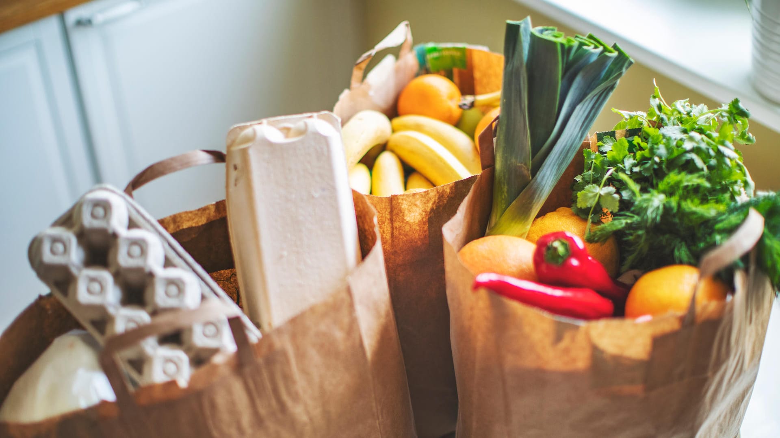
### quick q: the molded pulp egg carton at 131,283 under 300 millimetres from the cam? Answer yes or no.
no

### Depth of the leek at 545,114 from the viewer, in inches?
27.4 inches

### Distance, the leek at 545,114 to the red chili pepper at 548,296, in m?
0.195 metres

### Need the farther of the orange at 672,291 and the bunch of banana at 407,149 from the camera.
the bunch of banana

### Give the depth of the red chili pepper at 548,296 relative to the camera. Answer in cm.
58.9 centimetres

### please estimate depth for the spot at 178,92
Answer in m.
1.212 metres

